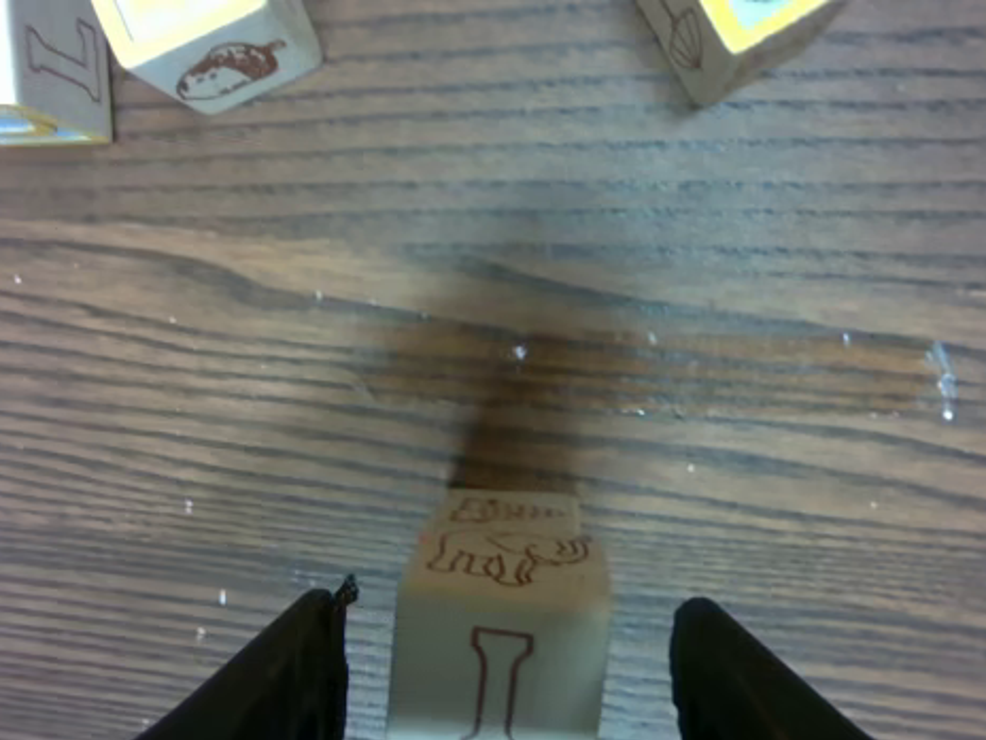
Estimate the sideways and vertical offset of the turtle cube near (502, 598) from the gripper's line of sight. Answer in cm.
0.3 centimetres left, 0.6 centimetres up.
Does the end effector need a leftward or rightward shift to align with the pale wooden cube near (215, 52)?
Left.
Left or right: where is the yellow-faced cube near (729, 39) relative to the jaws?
Right.
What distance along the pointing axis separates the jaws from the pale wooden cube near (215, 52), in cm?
7.0 centimetres.
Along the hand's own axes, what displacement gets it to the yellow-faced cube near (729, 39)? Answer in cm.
3.4 centimetres right, 7.5 centimetres up, 5.8 centimetres forward.
